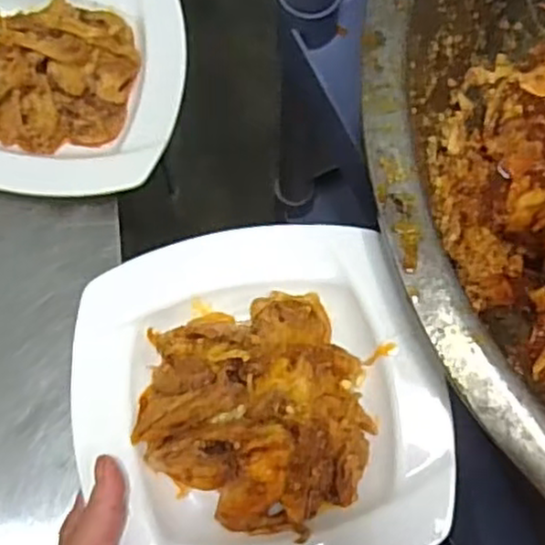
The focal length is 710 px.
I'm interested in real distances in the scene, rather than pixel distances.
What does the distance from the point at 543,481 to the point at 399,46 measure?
24.6 cm

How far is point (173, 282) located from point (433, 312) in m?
0.15

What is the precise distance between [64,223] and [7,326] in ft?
0.30

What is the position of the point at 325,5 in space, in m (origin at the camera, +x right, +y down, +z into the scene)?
(0.042, -0.199, 0.555)

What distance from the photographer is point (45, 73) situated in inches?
21.46

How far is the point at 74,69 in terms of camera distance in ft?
1.82

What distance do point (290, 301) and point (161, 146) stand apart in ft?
0.67

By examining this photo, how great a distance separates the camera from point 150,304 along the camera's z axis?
41.6 cm

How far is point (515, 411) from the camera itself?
1.138ft

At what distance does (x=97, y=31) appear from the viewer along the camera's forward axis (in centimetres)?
55.4

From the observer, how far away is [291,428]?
0.36m

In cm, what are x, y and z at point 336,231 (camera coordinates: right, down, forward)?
(3.8, -2.2, 41.4)

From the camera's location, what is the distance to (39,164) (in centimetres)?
56.8

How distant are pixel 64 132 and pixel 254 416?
0.31 metres

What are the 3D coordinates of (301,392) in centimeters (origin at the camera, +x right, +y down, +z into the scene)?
(1.6, 6.4, 36.5)

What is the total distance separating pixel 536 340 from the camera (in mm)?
514

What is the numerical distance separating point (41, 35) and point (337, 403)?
0.35 m

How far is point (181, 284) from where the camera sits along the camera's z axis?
1.371ft
